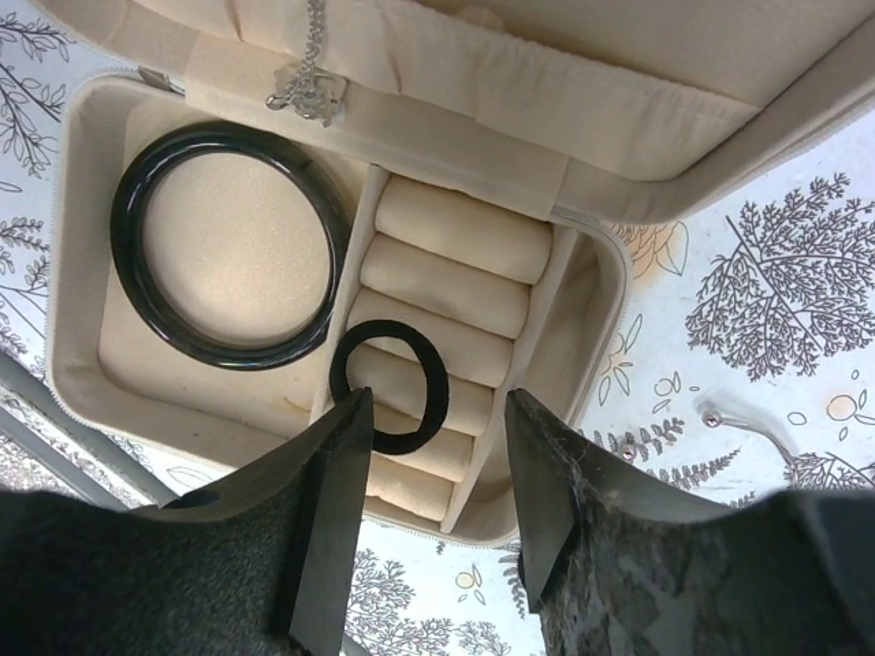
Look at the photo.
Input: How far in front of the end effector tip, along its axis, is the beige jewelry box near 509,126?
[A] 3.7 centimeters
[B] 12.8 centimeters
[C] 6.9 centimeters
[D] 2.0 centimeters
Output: [A] 3.7 centimeters
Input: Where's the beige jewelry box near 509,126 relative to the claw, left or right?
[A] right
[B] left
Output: [A] right
